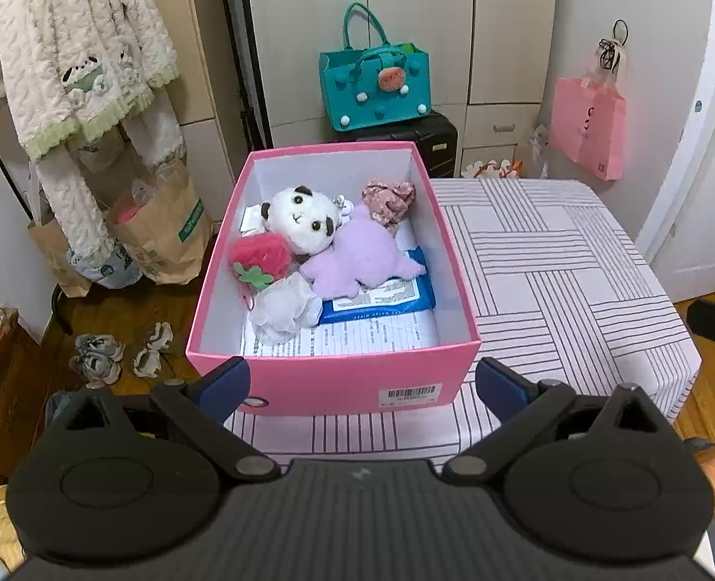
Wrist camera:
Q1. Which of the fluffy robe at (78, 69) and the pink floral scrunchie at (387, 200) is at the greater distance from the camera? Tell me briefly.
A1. I think the fluffy robe.

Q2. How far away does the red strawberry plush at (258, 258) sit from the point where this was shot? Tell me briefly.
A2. 32.7 centimeters from the camera.

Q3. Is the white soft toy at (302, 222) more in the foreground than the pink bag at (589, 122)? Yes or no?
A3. yes

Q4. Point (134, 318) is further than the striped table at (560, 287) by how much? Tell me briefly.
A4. 80.5 centimeters.

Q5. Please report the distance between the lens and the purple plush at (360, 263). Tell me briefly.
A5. It's about 36.6 centimeters away.

